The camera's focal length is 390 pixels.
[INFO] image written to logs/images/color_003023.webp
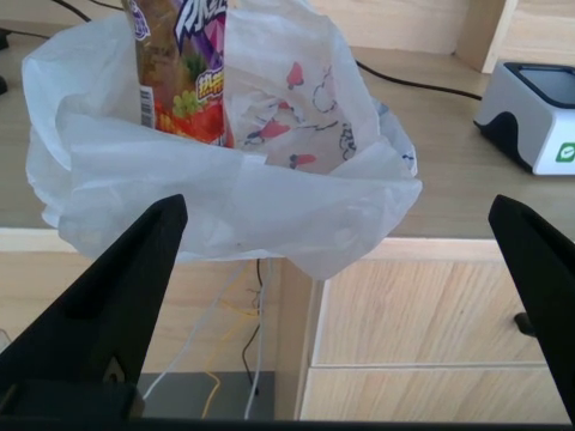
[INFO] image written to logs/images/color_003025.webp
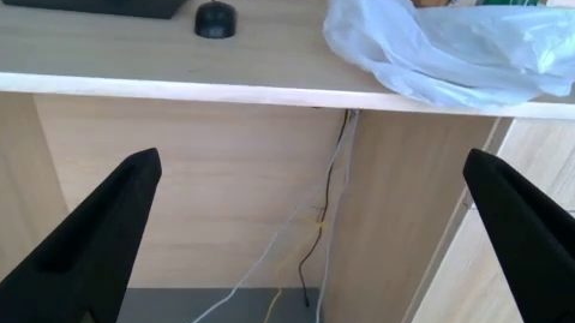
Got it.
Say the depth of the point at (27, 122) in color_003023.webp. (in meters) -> 0.361 metres
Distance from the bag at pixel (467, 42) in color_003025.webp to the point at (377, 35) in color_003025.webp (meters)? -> 0.079 metres
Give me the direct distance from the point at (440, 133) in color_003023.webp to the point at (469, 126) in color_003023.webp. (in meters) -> 0.044 metres
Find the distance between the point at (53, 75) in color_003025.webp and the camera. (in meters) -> 0.364 metres
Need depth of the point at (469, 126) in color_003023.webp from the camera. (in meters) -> 0.402 metres
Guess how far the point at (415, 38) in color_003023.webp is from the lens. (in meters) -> 0.653 metres
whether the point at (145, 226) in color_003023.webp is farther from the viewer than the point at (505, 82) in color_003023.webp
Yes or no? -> No
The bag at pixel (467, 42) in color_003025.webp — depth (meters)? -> 0.341 metres
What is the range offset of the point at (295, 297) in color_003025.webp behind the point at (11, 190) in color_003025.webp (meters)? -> 0.419 metres
